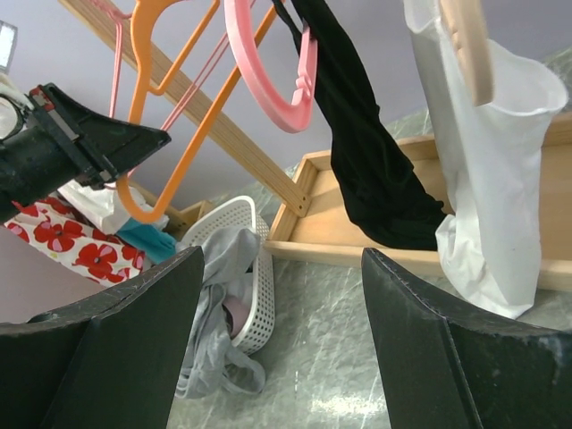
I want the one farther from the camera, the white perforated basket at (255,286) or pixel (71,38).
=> pixel (71,38)
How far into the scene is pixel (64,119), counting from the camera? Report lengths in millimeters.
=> 310 mm
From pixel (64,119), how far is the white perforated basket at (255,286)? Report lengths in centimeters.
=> 38.3 cm
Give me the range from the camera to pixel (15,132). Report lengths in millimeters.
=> 310 mm
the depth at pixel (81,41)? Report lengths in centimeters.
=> 70.8 cm
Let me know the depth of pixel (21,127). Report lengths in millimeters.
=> 319 mm
